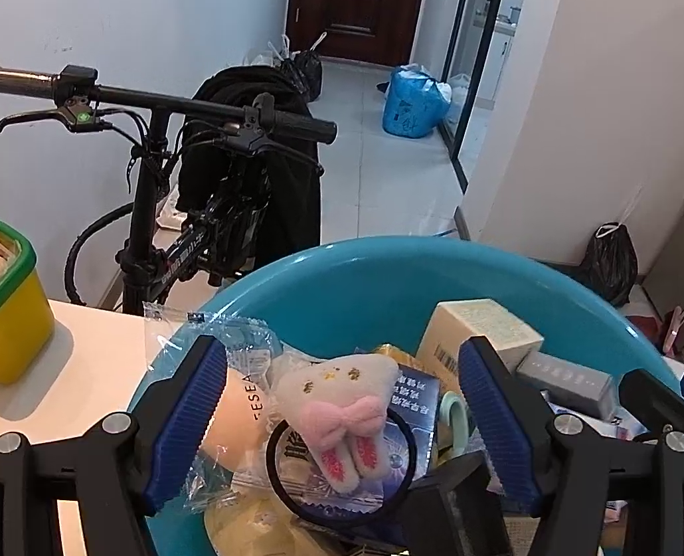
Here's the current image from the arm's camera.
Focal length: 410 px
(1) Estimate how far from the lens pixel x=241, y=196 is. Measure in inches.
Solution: 38 in.
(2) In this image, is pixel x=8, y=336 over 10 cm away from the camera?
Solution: Yes.
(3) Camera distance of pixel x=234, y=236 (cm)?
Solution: 95 cm.
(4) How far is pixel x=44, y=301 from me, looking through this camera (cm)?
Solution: 26 cm.
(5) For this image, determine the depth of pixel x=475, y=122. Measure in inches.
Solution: 89 in.
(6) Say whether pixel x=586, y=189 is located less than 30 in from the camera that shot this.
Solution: No.
